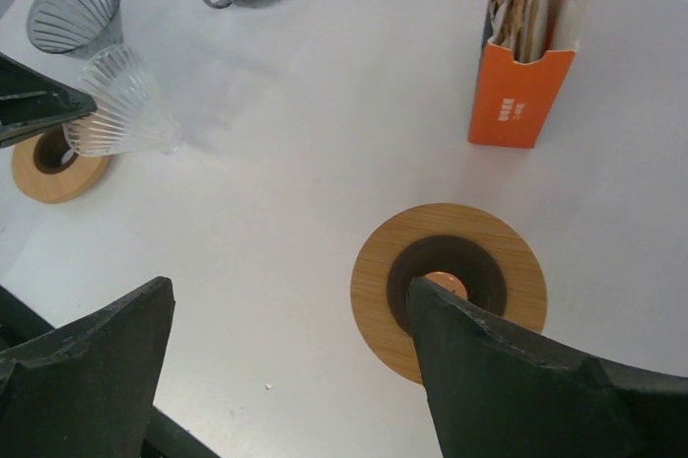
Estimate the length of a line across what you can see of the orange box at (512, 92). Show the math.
Actual size ≈ 5.9 cm
Endpoints: (477, 79), (550, 107)
Apparent size = √((550 - 477)² + (107 - 79)²) = 78 px
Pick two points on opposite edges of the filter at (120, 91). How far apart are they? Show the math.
Actual size ≈ 9.1 cm
Endpoints: (118, 45), (124, 151)
Apparent size = √((124 - 118)² + (151 - 45)²) = 106 px
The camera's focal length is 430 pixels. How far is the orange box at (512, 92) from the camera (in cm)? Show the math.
Distance = focal length · actual size / apparent size = 430 · 5.9 / 78 = 32.5 cm
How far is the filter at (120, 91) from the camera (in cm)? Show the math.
Distance = focal length · actual size / apparent size = 430 · 9.1 / 106 = 36.9 cm
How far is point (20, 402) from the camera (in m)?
0.064
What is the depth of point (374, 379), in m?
0.350
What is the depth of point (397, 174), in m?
0.396
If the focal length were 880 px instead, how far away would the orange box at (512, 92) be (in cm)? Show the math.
Distance = focal length · actual size / apparent size = 880 · 5.9 / 78 = 66.6 cm
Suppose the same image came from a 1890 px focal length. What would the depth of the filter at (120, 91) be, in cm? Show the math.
Distance = focal length · actual size / apparent size = 1890 · 9.1 / 106 = 162.3 cm
